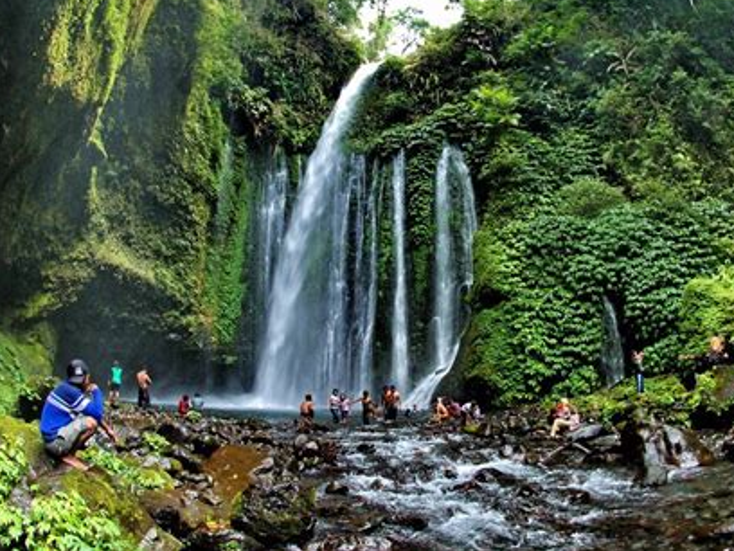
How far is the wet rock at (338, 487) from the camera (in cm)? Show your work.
Edges: (325, 487), (349, 489)
Physical size ≈ 28.9 cm
Apparent size = √((349 − 325)² + (489 − 487)²) = 24 px
Focal length ≈ 710 px
Distance from the camera = focal length × physical size / apparent size = 710 × 28.9 / 24 = 855.0 cm
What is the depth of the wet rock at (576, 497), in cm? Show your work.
Edges: (564, 494), (591, 496)
Physical size ≈ 31.4 cm
Apparent size = √((591 − 564)² + (496 − 494)²) = 27 px
Distance from the camera = focal length × physical size / apparent size = 710 × 31.4 / 27 = 825.7 cm
